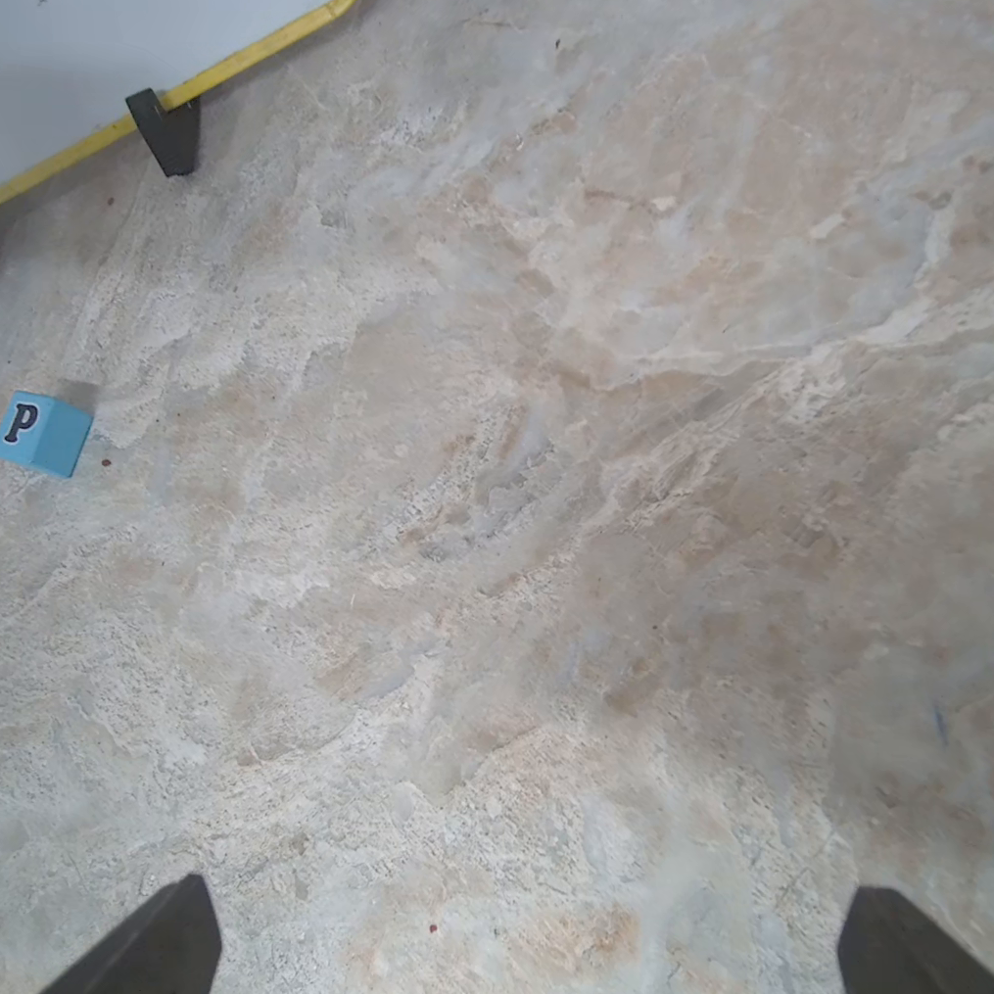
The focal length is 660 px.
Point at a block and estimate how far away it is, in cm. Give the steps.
Position in the image: (47, 428)
Edges: (30, 466), (55, 399)
Apparent size = sqrt((55 - 30)^2 + (466 - 399)^2) = 72 px
True size ≈ 3.0 cm
Distance from the camera = focal length * true size / apparent size = 660 * 3.0 / 72 = 27.5 cm
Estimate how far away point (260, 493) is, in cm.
26.3
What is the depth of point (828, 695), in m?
0.18
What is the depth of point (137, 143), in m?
0.34
